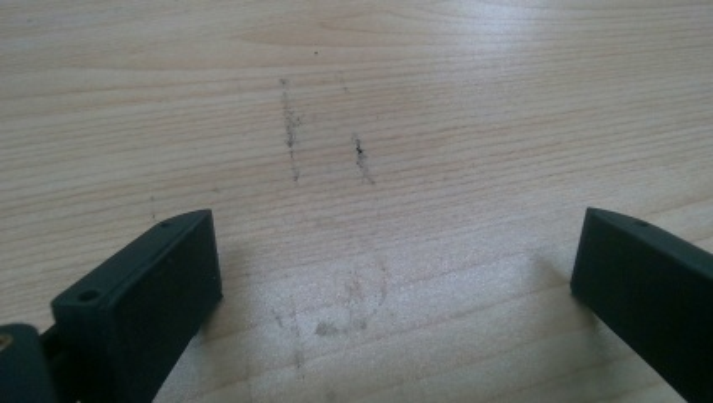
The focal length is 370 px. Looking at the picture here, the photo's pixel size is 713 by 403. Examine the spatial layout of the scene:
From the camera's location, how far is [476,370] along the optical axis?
8.9 centimetres

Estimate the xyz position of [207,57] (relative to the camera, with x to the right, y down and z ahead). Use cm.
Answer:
(-5.5, -5.3, 13.5)

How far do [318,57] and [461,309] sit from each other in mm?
99

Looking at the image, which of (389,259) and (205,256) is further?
(389,259)

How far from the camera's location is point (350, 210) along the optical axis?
0.108m

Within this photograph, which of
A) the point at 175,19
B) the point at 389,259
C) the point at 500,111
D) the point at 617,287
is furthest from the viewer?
the point at 175,19

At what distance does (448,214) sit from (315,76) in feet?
0.224

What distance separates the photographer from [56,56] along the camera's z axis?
5.27 inches

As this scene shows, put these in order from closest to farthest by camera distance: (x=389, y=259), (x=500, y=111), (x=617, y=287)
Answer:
(x=617, y=287), (x=389, y=259), (x=500, y=111)

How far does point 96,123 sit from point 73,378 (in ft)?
0.319

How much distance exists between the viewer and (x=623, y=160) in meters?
0.115

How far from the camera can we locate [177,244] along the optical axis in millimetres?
69

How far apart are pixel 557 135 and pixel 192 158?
0.390ft

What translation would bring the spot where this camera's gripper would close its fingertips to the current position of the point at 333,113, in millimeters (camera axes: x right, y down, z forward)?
(-18, -36, 11)

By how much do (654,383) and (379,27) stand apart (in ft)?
0.456

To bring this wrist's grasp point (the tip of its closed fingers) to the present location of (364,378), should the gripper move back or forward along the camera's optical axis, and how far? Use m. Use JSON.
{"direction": "back", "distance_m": 0.024}

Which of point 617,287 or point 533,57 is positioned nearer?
point 617,287

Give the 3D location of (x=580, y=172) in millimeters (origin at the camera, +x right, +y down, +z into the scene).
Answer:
(71, -9, 113)

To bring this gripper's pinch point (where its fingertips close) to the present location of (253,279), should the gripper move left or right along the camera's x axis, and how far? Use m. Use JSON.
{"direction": "left", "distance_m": 0.038}

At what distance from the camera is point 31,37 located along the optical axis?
0.138 m

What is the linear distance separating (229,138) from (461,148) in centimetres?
7.5

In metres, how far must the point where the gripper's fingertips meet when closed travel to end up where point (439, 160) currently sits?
0.025

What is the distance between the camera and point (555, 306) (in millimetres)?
95

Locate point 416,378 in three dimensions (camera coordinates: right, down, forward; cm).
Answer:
(1.5, 4.3, 8.8)

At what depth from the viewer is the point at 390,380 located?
88mm

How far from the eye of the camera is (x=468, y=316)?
0.094m
